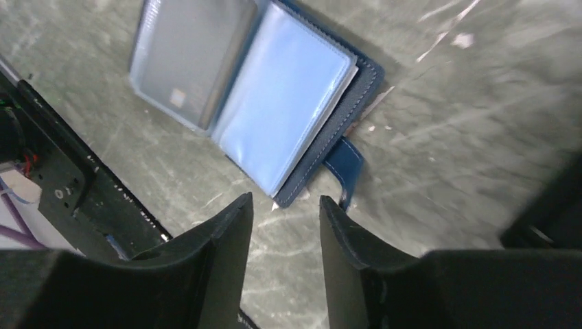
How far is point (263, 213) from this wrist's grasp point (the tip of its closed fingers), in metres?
0.075

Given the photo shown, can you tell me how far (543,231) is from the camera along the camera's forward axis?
0.398ft

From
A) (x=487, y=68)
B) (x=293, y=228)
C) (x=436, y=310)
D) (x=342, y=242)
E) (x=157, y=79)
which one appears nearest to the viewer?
(x=436, y=310)

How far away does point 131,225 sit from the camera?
0.934ft

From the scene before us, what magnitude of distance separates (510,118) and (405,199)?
0.220 ft

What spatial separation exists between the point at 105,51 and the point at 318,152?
193mm

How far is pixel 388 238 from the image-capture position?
18.7cm

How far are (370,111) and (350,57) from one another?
0.130ft

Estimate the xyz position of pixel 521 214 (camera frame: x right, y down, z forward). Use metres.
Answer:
(0.100, 0.023, 0.130)

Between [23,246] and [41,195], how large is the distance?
113 millimetres

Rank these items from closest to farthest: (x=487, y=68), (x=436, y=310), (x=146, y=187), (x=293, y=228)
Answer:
(x=436, y=310) < (x=487, y=68) < (x=293, y=228) < (x=146, y=187)

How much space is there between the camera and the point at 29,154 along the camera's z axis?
290mm

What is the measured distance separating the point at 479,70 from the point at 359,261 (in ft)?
0.408

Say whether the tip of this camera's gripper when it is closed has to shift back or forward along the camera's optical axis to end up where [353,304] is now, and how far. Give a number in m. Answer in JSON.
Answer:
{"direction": "back", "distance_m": 0.089}

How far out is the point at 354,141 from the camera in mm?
176

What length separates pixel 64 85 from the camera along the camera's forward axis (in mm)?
262

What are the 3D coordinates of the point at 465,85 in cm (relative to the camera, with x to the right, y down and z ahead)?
(8.3, -3.8, 14.6)

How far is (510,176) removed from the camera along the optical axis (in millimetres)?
150

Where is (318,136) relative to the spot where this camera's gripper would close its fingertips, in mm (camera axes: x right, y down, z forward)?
(18, -33, 9)

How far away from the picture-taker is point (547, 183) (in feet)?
0.475

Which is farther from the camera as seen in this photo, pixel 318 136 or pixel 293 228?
pixel 293 228

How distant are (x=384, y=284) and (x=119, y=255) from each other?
33.2cm

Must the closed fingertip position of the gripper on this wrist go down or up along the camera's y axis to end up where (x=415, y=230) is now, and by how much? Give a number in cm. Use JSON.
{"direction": "down", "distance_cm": 2.2}

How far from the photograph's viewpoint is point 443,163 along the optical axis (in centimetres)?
16.1

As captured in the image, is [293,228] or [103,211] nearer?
[293,228]

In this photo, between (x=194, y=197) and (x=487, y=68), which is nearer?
(x=487, y=68)

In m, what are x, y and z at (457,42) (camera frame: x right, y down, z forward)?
(0.077, -0.058, 0.141)
